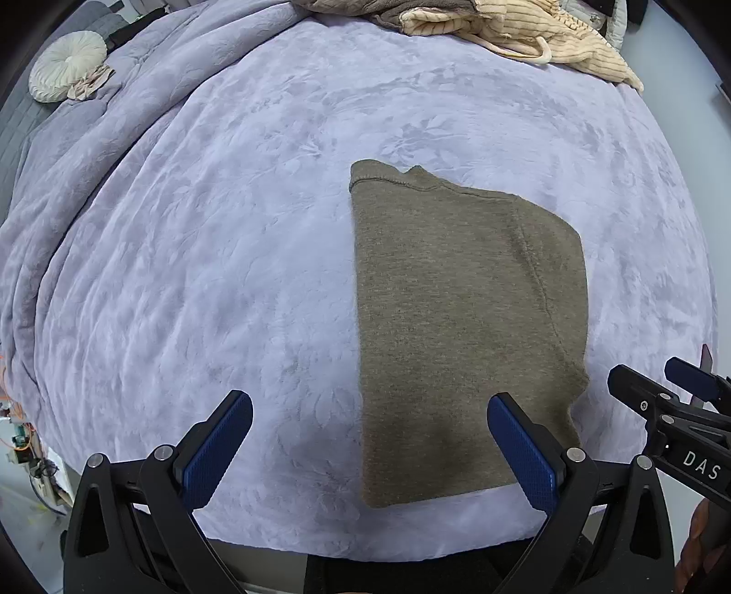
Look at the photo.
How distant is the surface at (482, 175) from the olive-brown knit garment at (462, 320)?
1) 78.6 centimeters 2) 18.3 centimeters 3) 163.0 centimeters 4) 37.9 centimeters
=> 2
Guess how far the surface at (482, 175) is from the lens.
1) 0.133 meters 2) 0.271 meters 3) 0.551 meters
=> 2
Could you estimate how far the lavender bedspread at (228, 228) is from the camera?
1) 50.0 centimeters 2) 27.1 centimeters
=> 2
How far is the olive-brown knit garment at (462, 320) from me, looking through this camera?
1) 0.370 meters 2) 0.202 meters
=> 2
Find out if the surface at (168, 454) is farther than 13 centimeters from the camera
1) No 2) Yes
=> 1
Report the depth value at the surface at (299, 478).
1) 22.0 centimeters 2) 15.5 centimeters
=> 1
